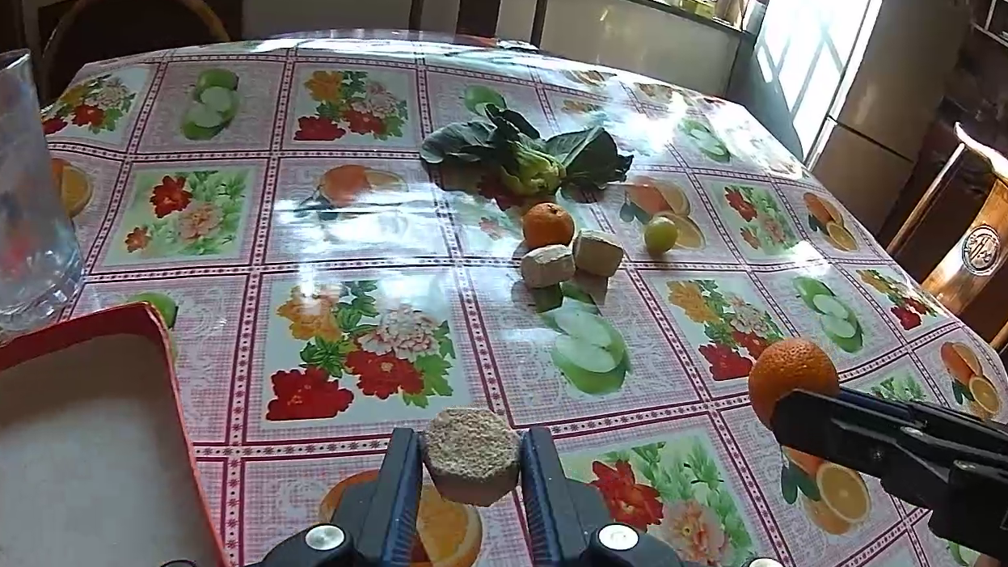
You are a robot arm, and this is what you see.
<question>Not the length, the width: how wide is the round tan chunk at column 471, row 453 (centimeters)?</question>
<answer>2.2 centimeters</answer>
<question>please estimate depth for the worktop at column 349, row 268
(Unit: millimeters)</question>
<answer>290 millimeters</answer>
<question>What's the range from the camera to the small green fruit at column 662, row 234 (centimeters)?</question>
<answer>34.7 centimeters</answer>
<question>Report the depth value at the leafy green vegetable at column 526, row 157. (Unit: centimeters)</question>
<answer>35.7 centimeters</answer>
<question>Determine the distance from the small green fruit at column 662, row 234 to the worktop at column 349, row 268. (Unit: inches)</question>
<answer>8.8 inches</answer>
